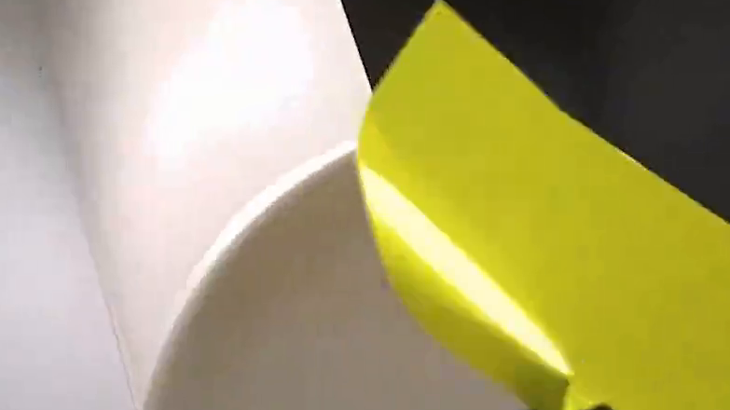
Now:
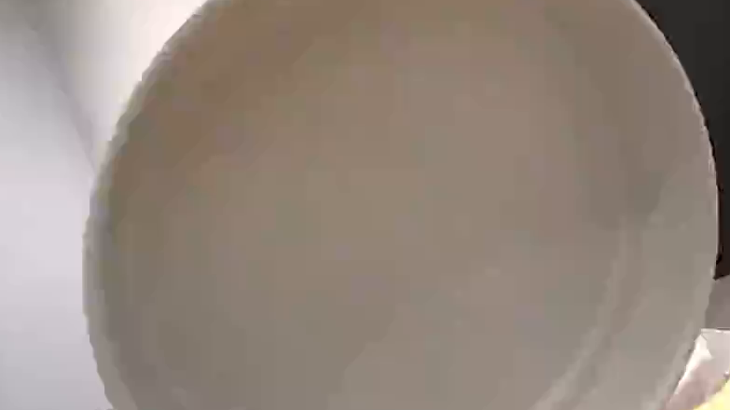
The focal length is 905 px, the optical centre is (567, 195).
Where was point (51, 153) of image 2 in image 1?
[47, 188]
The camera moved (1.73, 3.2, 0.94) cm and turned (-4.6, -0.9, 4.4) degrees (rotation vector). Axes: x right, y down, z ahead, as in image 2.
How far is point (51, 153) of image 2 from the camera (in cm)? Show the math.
Same point in image 1: (47, 188)
Lens distortion: too large to triangulate
Depth ≈ 261.1 cm
